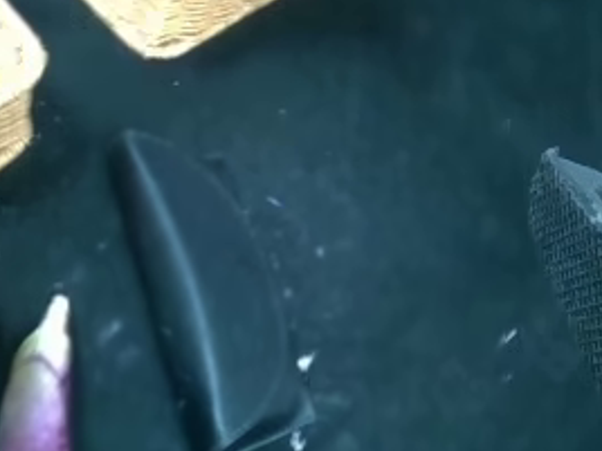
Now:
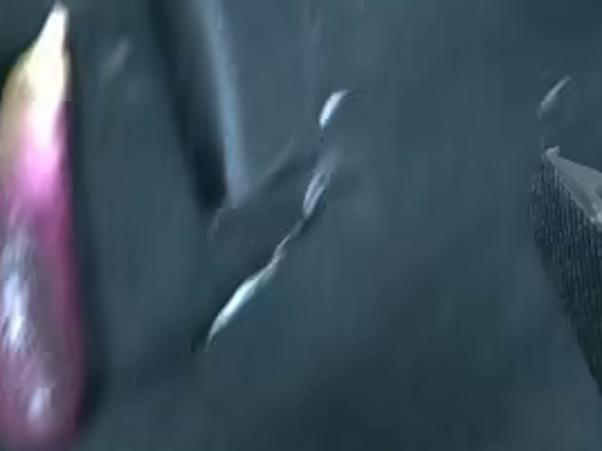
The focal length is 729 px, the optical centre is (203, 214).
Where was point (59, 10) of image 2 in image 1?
[62, 296]
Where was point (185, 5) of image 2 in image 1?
[167, 282]
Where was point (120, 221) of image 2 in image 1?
out of view
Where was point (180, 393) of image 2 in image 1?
out of view
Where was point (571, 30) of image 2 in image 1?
[512, 279]
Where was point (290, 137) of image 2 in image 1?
[268, 388]
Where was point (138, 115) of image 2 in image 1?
[132, 380]
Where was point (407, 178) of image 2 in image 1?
[385, 422]
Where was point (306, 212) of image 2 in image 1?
out of view
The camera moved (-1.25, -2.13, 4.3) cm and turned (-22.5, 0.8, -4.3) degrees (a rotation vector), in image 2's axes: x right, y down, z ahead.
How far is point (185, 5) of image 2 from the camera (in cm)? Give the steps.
In image 1: (167, 282)
Lens distortion: small
With the camera's turn undone = (167, 282) rotated by (22.5, -0.8, 4.3) degrees = (161, -15)
Disparity in x = 161 - 185 = -24 px
Pixels from centre = 161 - 203 = -42 px
Depth = (focal length · move right - pixels from centre · move ahead) / disparity = (729 · (-1.25) - (-42) · 4.3) / (-24) = (-911.25 - (-180.6)) / (-24) = -730.65 / (-24) = 30.4 cm
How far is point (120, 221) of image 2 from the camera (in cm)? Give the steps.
In image 1: out of view, so can't triangulate
Depth by eye ≈ 31.8 cm
